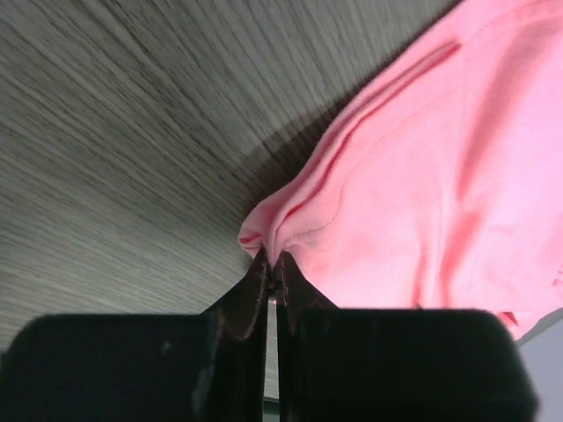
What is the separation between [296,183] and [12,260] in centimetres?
10.2

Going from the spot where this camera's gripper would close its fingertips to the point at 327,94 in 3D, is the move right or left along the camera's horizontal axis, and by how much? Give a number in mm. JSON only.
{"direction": "right", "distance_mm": 20}

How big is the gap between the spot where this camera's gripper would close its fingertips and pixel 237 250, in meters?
0.018

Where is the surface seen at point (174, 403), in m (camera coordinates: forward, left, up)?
(0.029, 0.009, -0.016)

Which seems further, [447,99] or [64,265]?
[447,99]

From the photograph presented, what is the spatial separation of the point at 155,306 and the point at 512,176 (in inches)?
8.31

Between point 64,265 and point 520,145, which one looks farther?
point 520,145

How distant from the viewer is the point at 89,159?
0.337 feet

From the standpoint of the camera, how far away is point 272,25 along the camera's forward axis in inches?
3.94

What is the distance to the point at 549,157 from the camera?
0.213 m

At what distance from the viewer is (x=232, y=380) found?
4.2 centimetres

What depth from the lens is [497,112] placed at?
163 mm

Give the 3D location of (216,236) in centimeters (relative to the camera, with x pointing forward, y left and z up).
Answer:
(14.5, 2.8, -1.0)

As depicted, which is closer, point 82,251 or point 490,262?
point 82,251

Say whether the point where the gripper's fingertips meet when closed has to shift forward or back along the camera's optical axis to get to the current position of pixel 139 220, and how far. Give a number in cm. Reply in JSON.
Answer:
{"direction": "back", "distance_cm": 2.5}

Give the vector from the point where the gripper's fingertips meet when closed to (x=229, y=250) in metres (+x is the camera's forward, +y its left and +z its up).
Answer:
(0.005, 0.020, 0.002)

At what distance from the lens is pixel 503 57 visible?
14.6cm

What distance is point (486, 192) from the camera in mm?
200

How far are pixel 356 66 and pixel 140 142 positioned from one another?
77 millimetres

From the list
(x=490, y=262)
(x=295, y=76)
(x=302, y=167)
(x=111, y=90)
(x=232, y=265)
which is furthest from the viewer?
(x=490, y=262)

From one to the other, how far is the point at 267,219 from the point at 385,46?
0.077m

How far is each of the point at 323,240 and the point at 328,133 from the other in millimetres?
57

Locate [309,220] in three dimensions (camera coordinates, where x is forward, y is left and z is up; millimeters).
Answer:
(151, -12, -3)

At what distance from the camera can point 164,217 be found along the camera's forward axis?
0.128 m

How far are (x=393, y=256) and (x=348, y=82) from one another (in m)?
0.119

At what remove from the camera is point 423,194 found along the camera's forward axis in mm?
183

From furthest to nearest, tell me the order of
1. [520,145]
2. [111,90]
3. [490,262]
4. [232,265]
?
1. [490,262]
2. [520,145]
3. [232,265]
4. [111,90]
